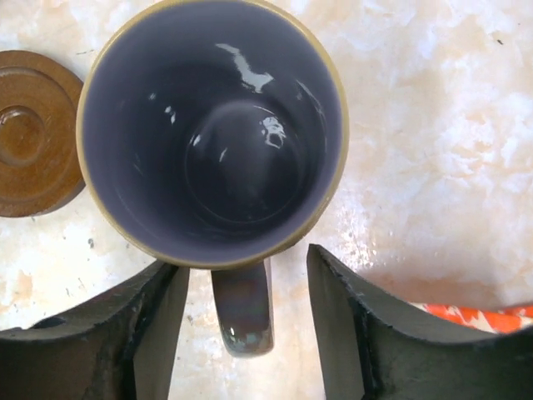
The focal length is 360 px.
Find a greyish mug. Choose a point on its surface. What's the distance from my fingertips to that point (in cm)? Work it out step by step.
Where the fingertips would meet: pixel (248, 252), depth ≈ 14.9 cm
Greyish mug: pixel (201, 57), depth ≈ 13.8 cm
Forward = object depth - fingertip depth = 13.8 - 14.9 = -1.1 cm
Right of the fingertips ≈ -1.7 cm
Down from the fingertips ≈ -7.6 cm
Straight-line distance = √(forward² + right² + down²) = √((-1.1)² + (-1.7)² + (-7.6)²) = 7.9 cm
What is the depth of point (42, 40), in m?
0.243
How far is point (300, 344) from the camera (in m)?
0.232
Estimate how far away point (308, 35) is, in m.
0.109
